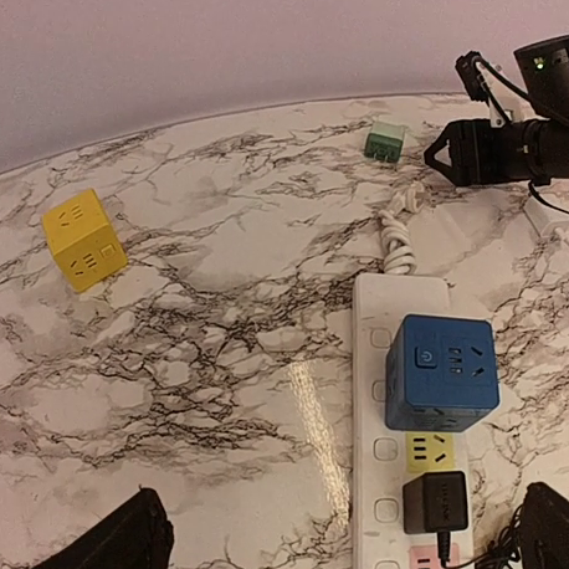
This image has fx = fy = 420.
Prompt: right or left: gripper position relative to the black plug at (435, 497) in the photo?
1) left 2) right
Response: 1) left

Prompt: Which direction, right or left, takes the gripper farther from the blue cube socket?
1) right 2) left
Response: 2) left

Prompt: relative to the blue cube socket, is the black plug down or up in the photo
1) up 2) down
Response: 2) down

